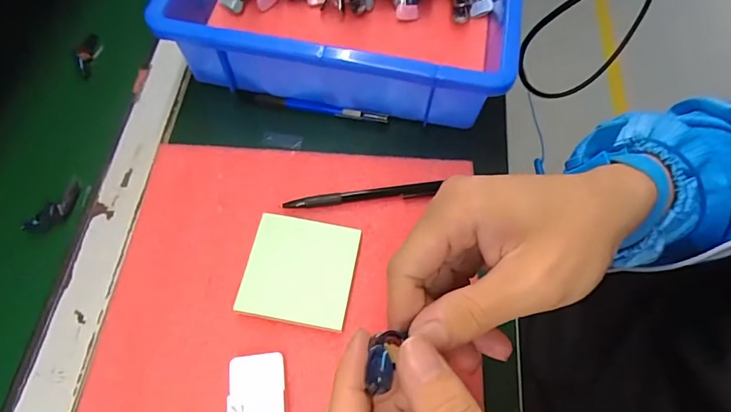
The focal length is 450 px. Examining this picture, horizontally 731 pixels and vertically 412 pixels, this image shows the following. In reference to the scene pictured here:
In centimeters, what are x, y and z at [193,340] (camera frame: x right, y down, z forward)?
(-12.0, 9.4, 31.6)

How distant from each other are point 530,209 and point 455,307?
0.053 metres

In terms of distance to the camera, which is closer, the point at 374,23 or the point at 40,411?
the point at 40,411

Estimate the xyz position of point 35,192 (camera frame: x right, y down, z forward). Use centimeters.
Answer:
(-64.3, -2.6, 88.4)

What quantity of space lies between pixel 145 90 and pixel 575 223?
1.258 feet

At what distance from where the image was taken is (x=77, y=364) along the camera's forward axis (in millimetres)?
316

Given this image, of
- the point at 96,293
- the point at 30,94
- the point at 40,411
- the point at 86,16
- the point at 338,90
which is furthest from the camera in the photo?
the point at 30,94

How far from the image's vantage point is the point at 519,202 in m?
0.199

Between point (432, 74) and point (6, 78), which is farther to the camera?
point (6, 78)

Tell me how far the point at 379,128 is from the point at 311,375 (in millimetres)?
220

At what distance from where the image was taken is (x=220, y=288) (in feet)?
1.092

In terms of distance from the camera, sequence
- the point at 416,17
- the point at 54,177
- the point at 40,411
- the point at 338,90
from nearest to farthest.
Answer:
the point at 40,411, the point at 338,90, the point at 416,17, the point at 54,177

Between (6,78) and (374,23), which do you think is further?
(6,78)

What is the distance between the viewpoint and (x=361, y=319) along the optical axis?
325mm

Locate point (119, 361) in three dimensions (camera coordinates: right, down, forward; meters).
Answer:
(-0.167, 0.105, 0.306)

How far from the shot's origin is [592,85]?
0.517 meters

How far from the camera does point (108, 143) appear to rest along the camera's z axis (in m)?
0.879

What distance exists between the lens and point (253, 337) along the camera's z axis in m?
0.319

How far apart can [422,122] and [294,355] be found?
22.6cm

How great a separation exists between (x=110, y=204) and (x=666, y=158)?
391 mm

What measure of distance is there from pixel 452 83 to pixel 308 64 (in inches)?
4.40

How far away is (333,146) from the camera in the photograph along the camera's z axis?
417mm

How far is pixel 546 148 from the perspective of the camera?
54.5 cm
